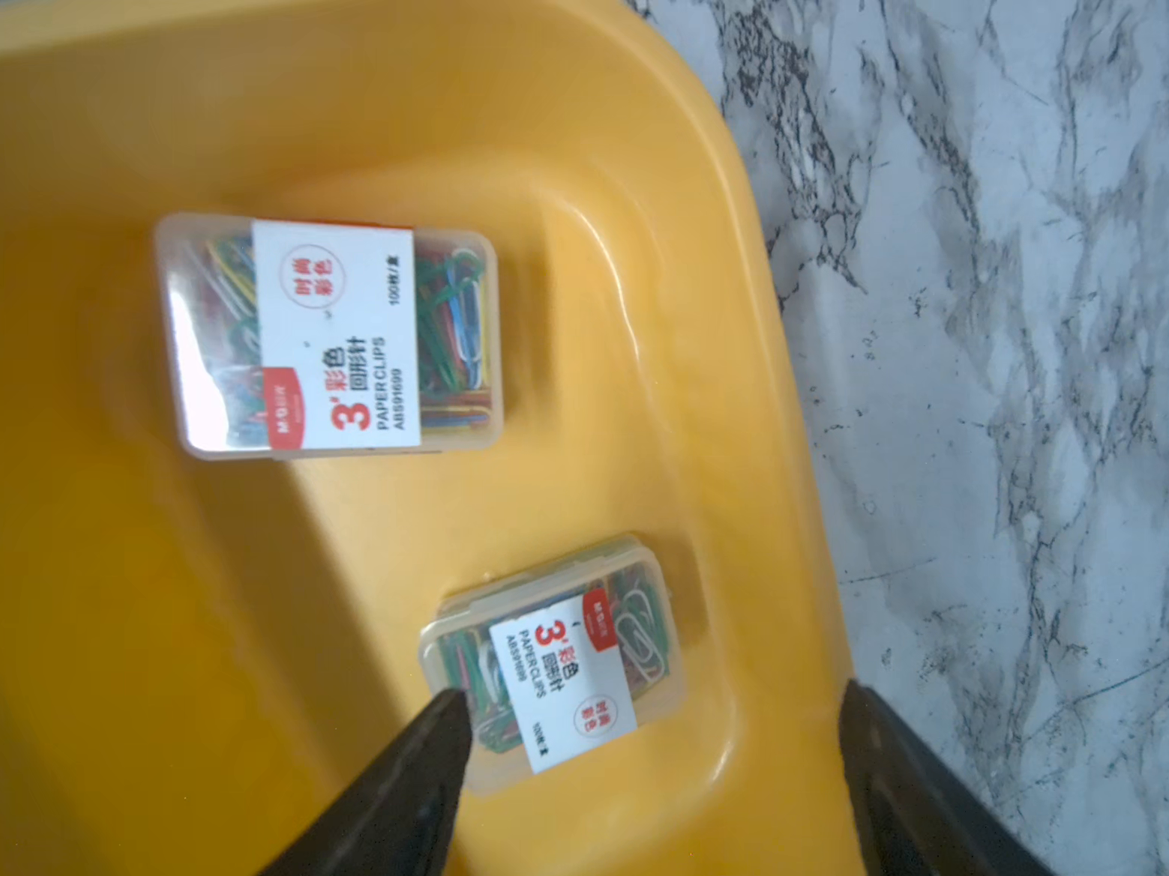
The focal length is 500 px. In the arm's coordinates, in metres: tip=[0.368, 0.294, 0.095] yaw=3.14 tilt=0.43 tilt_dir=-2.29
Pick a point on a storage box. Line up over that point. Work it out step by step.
Storage box: at (659, 311)
Spot straight below the gripper: (612, 608)
Offset right in the picture: about 0.018 m
Offset up in the picture: about 0.076 m
Picture right, in the arm's axes = (cos(yaw), sin(yaw)) = (cos(3.14), sin(3.14)) = (-1.000, 0.002)
Picture up, in the arm's axes = (-sin(yaw), cos(yaw)) = (-0.002, -1.000)
Move = offset right * picture right + offset up * picture up = 0.018 * (-1.000, 0.002) + 0.076 * (-0.002, -1.000) = (-0.018, -0.076) m
New position = tip + move = (0.368, 0.294) + (-0.018, -0.076) = (0.350, 0.218) m
Length of the move = sqrt((-0.018)^2 + (-0.076)^2) = 0.078 m
Lined up already (within 0.02 m)? 0.078 >= 0.02, so no
